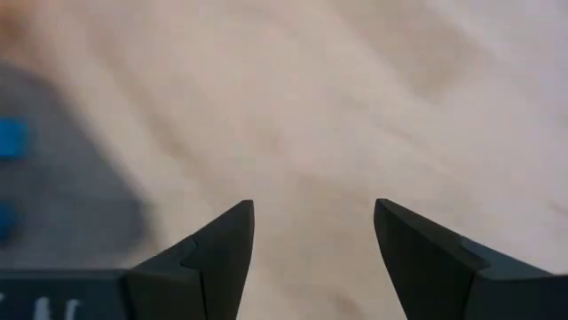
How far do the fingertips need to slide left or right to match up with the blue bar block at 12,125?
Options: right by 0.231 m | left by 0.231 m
left by 0.231 m

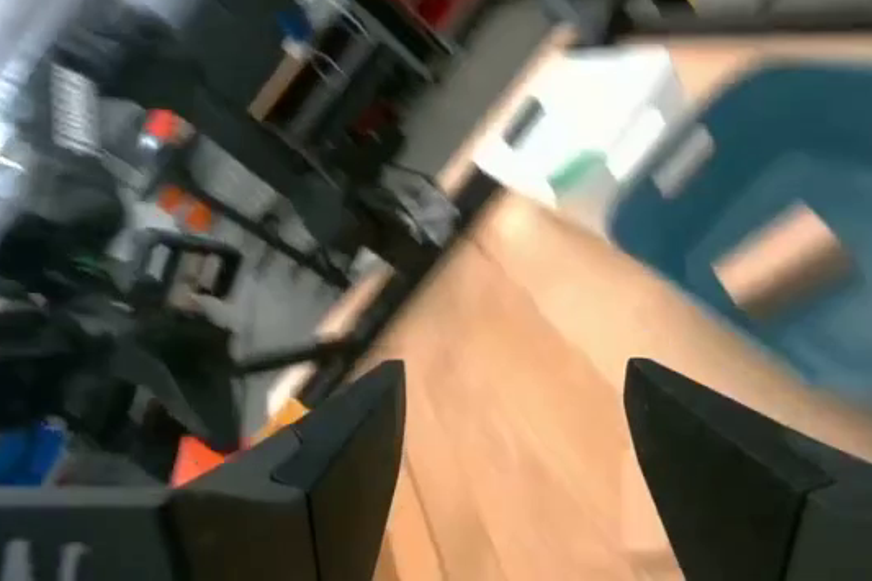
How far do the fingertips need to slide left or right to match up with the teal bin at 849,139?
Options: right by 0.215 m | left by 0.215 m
right by 0.215 m

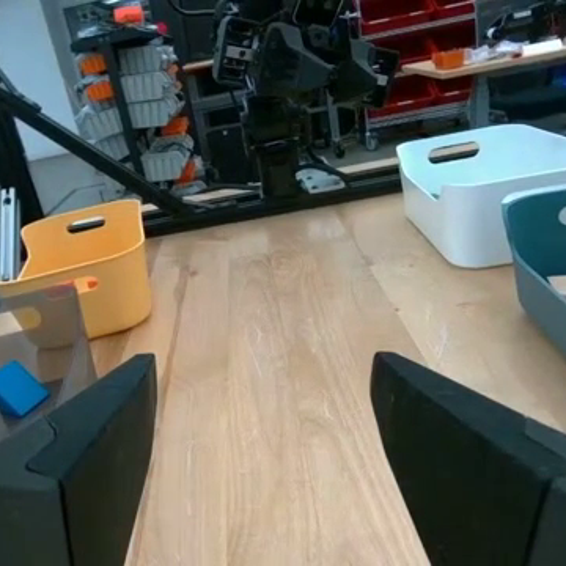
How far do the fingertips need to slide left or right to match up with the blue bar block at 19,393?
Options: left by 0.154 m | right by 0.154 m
left by 0.154 m

